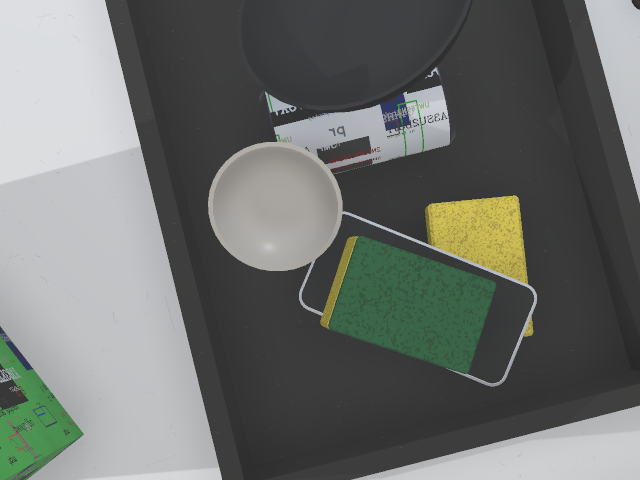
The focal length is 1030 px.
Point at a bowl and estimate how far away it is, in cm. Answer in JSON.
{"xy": [275, 206], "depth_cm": 67.7}
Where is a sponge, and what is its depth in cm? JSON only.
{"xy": [408, 304], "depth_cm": 63.9}
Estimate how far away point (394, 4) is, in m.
0.678
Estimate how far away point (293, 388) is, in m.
0.719
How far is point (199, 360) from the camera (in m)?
0.649
